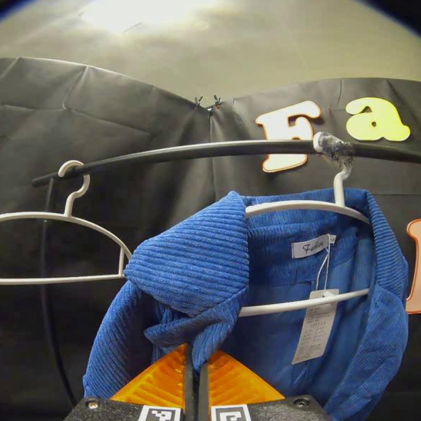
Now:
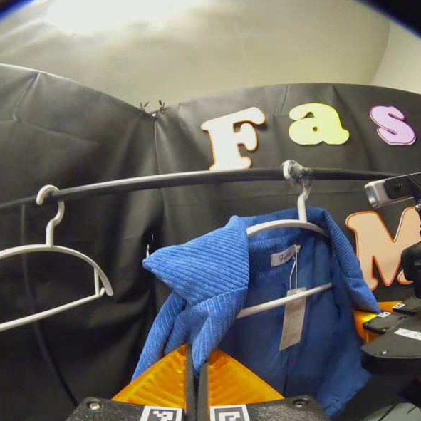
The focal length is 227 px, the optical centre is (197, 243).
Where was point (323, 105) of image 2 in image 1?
[380, 99]
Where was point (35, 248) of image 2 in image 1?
[48, 215]
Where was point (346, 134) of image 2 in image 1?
[407, 130]
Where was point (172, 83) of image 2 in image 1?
[228, 80]
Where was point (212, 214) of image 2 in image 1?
hidden
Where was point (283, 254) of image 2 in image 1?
[309, 244]
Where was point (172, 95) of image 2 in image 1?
[228, 91]
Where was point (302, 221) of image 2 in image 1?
[338, 204]
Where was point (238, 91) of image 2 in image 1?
[293, 86]
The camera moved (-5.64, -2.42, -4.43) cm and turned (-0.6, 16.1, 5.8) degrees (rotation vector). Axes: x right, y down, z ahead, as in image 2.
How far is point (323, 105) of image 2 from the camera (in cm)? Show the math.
Same point in image 1: (380, 99)
Lens distortion: too large to triangulate
Estimated depth ≈ 61.3 cm
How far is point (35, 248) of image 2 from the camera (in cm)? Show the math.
Same point in image 1: (48, 215)
Lens distortion: too large to triangulate
Estimated depth ≈ 21.5 cm
